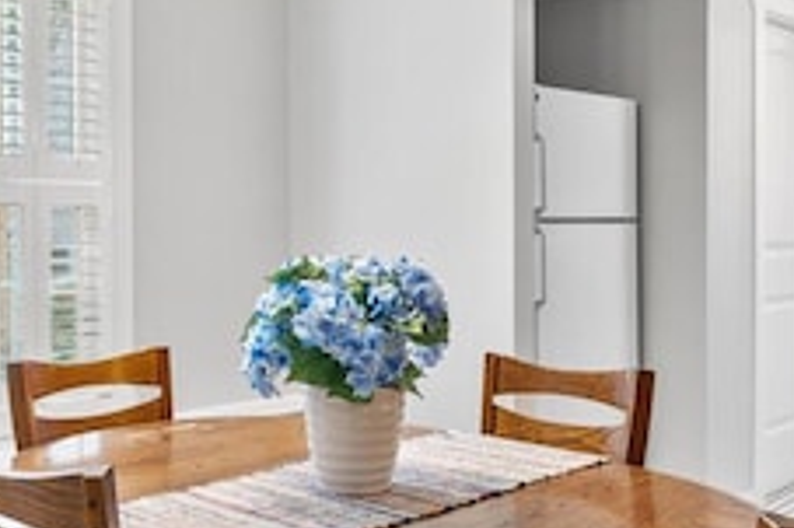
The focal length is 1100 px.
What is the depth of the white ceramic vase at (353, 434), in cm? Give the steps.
Opposite edges: (344, 397), (344, 496)
Actual span ≈ 16.8 cm
Apparent span = 496 - 397 = 99 px
Distance from the camera = focal length * actual span / apparent span = 1100 * 16.8 / 99 = 186.7 cm
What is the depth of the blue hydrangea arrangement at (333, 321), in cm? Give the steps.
Opposite edges: (243, 329), (450, 329)
Actual span ≈ 34.0 cm
Apparent span = 450 - 243 = 207 px
Distance from the camera = focal length * actual span / apparent span = 1100 * 34.0 / 207 = 180.7 cm
